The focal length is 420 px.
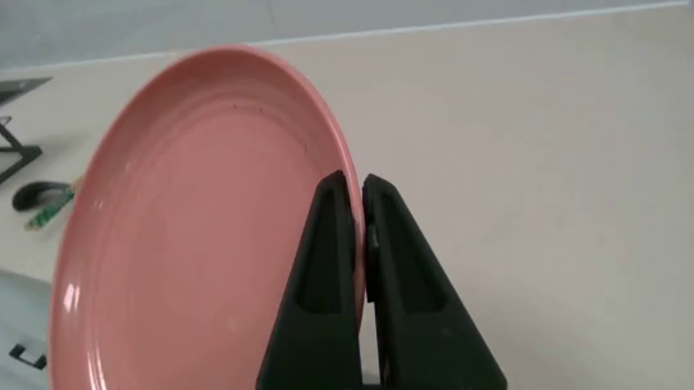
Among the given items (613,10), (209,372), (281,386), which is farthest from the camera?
(613,10)

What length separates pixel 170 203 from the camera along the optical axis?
6.86 inches

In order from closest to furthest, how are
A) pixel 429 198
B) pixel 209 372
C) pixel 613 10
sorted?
pixel 209 372
pixel 429 198
pixel 613 10

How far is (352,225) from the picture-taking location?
102 millimetres

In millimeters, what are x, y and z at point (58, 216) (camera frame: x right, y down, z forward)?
(-308, 23, 431)

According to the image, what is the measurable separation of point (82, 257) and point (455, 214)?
22.7 cm

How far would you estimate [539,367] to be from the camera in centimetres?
21.0

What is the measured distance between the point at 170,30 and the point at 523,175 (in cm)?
76.2

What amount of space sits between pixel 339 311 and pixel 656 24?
554 mm

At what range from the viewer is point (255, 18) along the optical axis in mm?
741

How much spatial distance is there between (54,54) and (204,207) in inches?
42.63

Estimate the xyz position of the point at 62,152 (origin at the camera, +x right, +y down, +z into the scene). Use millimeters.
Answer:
(-406, -60, 575)

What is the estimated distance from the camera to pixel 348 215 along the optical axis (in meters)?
0.103

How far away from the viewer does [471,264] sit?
0.265 m

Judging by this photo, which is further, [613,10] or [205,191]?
[613,10]

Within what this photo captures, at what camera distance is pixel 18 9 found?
913mm

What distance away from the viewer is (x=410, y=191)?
327 millimetres

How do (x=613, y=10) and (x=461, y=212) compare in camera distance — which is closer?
(x=461, y=212)

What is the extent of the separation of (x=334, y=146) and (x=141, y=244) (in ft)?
0.364

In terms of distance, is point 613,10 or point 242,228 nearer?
point 242,228

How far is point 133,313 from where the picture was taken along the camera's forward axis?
168mm

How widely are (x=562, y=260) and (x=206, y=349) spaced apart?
0.205 meters

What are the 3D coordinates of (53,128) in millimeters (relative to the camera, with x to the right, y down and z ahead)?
(-481, -109, 659)
